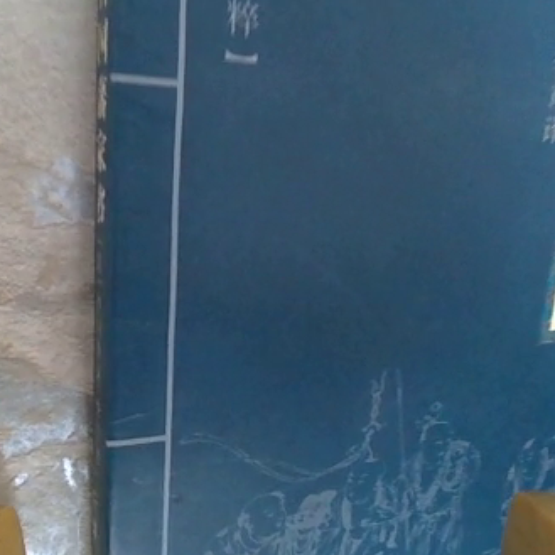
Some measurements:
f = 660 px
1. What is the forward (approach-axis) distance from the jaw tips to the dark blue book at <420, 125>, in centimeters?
The dark blue book at <420, 125>: 3.7 centimeters.
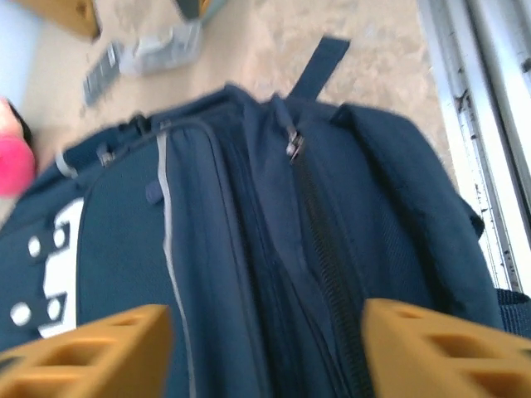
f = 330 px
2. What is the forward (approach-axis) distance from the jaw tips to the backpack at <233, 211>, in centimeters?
The backpack at <233, 211>: 6.5 centimeters.
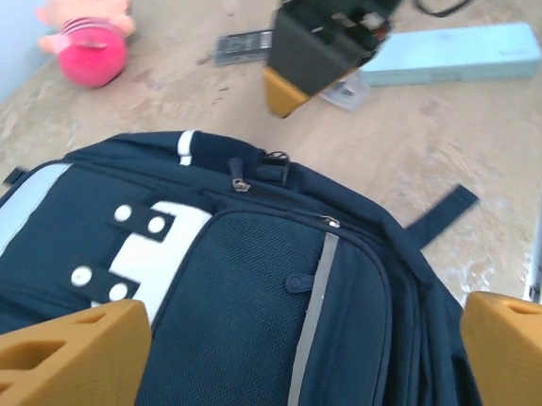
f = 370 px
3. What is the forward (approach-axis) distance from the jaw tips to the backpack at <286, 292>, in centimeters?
The backpack at <286, 292>: 12.8 centimeters.
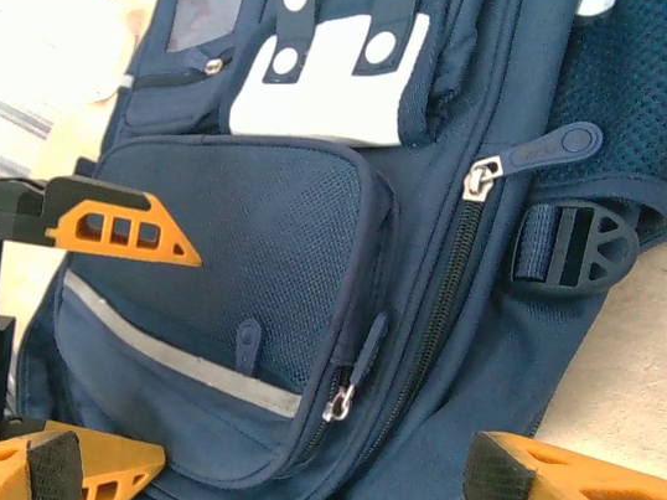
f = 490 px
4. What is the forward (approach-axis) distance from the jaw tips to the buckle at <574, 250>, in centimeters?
The buckle at <574, 250>: 7.4 centimeters.
